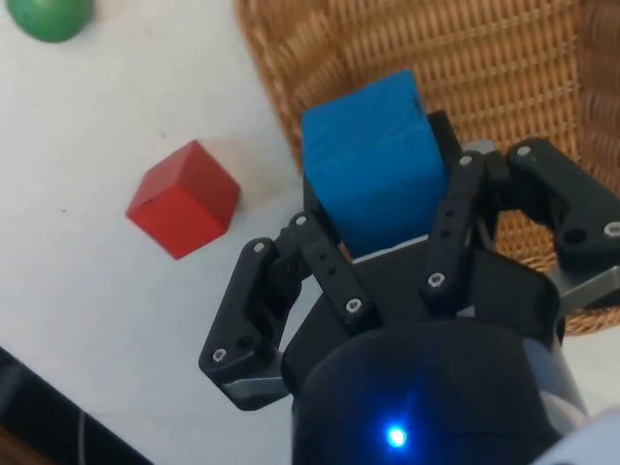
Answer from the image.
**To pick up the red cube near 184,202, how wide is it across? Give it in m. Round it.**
0.07 meters.

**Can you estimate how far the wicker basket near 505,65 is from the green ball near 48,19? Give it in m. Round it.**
0.25 meters.

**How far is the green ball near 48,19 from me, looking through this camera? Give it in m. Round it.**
0.31 meters.

